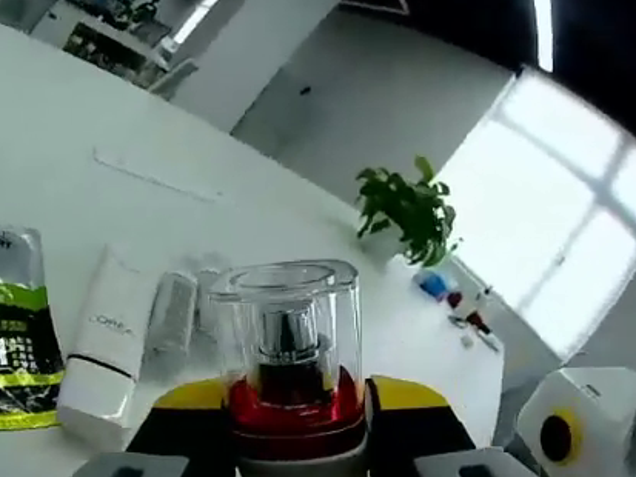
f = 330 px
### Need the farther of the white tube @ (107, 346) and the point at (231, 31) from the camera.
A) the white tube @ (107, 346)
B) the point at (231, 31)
B)

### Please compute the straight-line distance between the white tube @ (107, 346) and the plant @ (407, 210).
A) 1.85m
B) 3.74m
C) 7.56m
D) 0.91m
D)

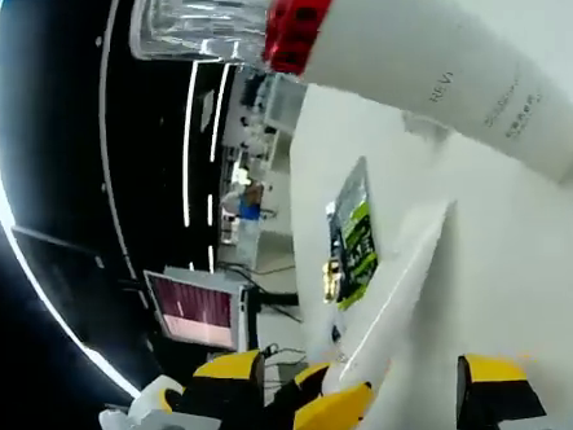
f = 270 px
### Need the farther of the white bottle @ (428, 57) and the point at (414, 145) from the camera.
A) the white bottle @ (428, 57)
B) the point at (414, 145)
B)

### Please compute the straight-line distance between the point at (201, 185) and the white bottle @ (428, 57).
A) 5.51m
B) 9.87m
A)

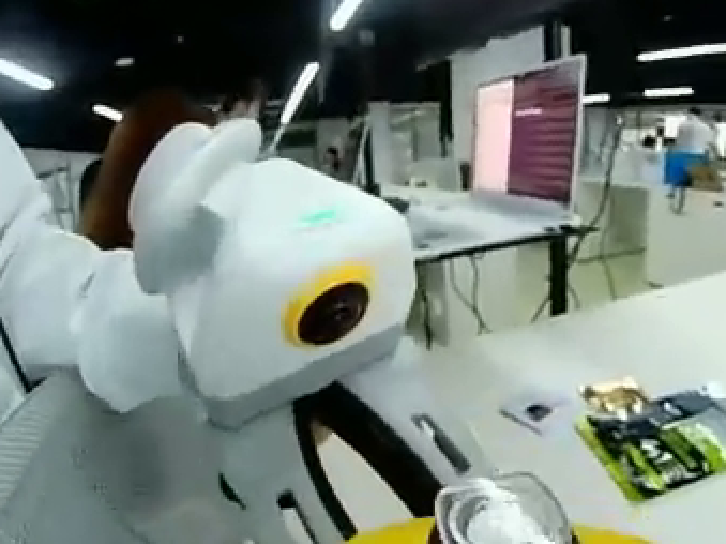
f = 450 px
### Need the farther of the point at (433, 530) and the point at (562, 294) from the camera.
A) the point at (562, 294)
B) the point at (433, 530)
A)

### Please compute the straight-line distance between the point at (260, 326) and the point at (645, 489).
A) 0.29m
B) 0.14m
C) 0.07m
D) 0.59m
A)

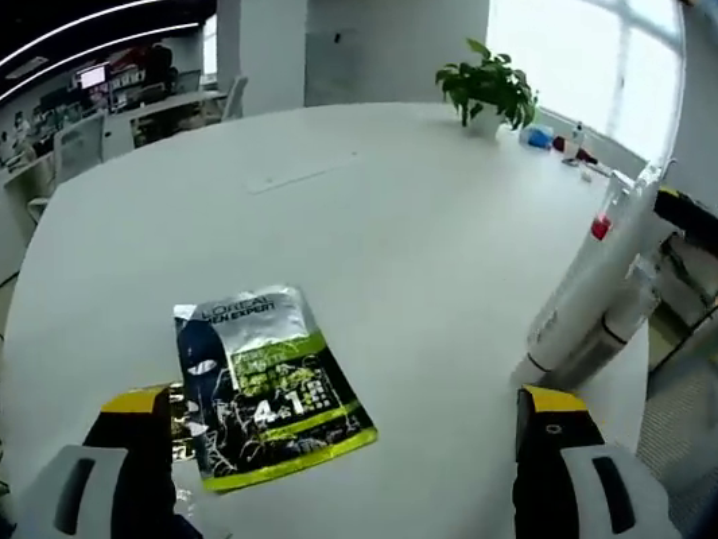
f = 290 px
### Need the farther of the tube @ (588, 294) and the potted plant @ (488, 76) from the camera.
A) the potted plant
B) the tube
A)

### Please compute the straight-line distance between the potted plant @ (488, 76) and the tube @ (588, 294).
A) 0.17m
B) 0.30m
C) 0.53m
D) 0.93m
D)

